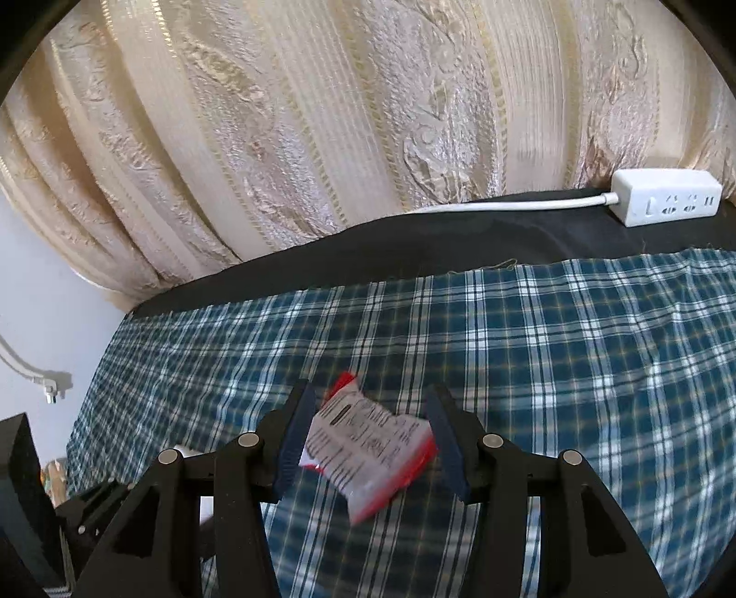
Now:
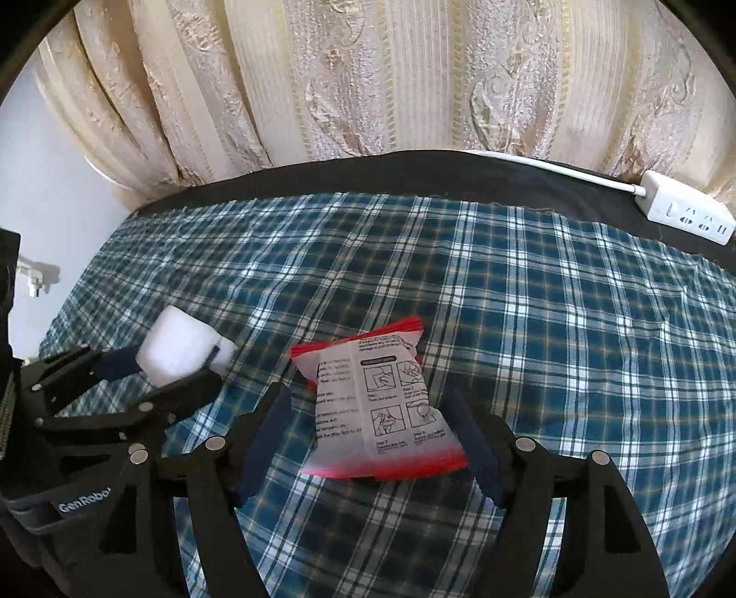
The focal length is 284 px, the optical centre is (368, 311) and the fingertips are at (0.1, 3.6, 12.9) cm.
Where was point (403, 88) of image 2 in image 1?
[334, 163]
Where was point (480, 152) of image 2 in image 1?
[431, 209]
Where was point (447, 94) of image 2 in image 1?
[379, 158]
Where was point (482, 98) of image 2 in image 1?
[415, 153]
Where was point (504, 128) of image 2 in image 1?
[449, 176]
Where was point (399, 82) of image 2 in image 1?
[328, 157]
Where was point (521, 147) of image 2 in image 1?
[474, 189]
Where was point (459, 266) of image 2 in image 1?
[416, 365]
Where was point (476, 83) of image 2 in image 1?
[404, 140]
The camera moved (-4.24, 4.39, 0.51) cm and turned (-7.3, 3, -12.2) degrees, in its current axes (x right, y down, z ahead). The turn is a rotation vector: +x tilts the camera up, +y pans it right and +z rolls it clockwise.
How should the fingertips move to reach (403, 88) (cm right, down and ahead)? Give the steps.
In image 1: (334, 163)
Lens distortion: too large to triangulate
Depth ≈ 20.2 cm
Right of the camera ≈ 3.2 cm
Down from the camera ≈ -20.7 cm
From the fingertips = (right, down, depth) - fingertips = (3.2, -20.7, 20.2) - (0.1, 3.6, 12.9) = (3.1, -24.3, 7.3) cm
Is that point where the fingertips would close? no
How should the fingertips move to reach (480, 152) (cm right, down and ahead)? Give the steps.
In image 1: (431, 209)
Lens distortion: too large to triangulate
Depth ≈ 23.4 cm
Right of the camera ≈ 11.1 cm
Down from the camera ≈ -15.8 cm
From the fingertips = (right, down, depth) - fingertips = (11.1, -15.8, 23.4) - (0.1, 3.6, 12.9) = (11.0, -19.4, 10.5) cm
Is that point where the fingertips would close? no
